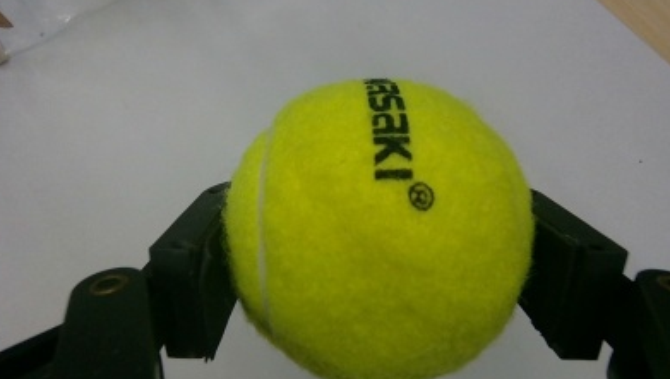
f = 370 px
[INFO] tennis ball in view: Yes
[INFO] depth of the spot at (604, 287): 69 mm
